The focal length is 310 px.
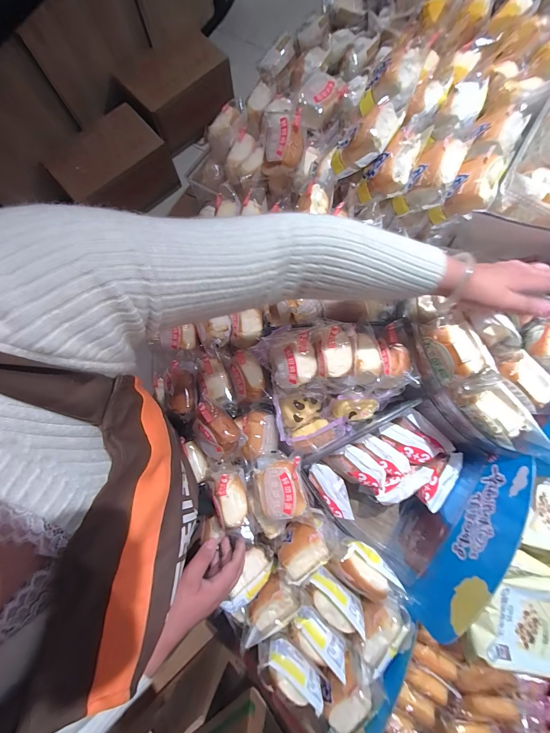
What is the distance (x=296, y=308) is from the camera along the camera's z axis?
0.570m

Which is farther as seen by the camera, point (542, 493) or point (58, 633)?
point (542, 493)

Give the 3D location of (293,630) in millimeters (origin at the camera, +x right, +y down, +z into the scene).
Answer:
(29, 402, 473)

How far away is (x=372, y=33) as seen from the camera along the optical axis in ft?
2.213

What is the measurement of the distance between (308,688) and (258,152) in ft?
3.036

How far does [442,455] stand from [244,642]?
443mm

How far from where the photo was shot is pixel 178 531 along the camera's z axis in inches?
12.67

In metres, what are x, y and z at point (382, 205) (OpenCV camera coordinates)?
(0.190, -0.286, 0.550)

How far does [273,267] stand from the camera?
0.324 metres

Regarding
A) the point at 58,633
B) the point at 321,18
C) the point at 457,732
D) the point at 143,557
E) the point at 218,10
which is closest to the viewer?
the point at 58,633

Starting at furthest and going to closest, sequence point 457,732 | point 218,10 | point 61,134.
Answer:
point 218,10
point 61,134
point 457,732

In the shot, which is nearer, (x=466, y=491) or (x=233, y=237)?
(x=233, y=237)

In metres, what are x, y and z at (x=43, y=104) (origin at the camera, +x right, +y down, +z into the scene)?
(-0.907, -1.024, 1.216)

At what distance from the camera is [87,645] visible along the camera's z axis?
0.233m

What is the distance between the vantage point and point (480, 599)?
37.3 centimetres

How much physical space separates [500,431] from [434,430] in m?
0.143

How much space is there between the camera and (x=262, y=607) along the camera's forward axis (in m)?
0.480

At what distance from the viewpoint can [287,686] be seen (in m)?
0.450

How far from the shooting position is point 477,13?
0.530 meters

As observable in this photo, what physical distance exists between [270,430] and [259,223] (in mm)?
352

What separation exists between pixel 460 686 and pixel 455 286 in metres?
0.599

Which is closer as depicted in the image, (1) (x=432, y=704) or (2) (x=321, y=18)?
(1) (x=432, y=704)

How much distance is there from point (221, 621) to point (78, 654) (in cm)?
77.5
